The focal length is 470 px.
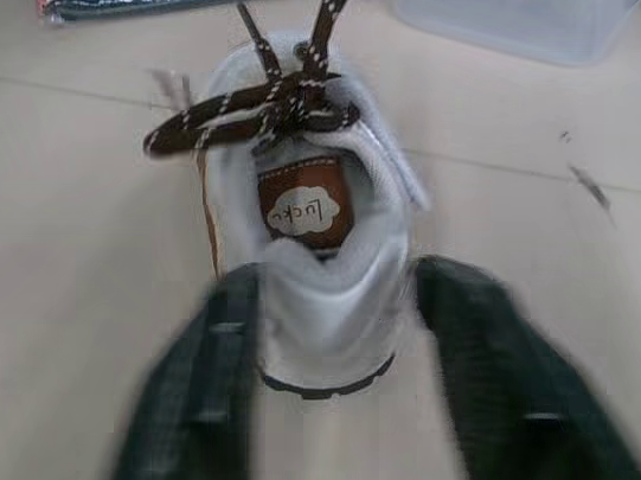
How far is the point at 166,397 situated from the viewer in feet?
0.207

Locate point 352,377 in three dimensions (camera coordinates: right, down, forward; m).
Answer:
(0.008, 0.037, 0.125)

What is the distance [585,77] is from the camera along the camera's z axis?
255 mm

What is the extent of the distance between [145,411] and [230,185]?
0.067m

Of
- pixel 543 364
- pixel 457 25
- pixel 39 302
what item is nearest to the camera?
pixel 543 364

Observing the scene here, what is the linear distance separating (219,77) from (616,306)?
0.160 meters

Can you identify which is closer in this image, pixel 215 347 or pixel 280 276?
pixel 215 347

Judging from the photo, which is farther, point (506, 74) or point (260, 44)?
point (506, 74)

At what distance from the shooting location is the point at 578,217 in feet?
0.642

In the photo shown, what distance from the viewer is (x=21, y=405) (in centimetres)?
13.8

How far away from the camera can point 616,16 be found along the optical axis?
23.8 centimetres

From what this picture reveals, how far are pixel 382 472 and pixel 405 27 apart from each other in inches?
9.54

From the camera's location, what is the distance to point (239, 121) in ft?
0.379

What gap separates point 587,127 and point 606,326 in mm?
113

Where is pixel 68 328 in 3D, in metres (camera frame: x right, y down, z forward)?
(-0.086, 0.030, 0.154)

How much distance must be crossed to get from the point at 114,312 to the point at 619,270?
7.41 inches

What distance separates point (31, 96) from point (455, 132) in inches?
8.43

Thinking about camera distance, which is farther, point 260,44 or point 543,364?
point 260,44

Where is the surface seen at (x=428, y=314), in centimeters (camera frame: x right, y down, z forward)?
(2.2, 1.6, 9.8)

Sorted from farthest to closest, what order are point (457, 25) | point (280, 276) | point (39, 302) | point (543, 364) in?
point (457, 25) > point (39, 302) > point (280, 276) > point (543, 364)

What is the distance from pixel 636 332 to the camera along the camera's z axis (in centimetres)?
16.4

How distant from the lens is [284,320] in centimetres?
10.7

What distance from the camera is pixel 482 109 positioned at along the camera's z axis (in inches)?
9.34
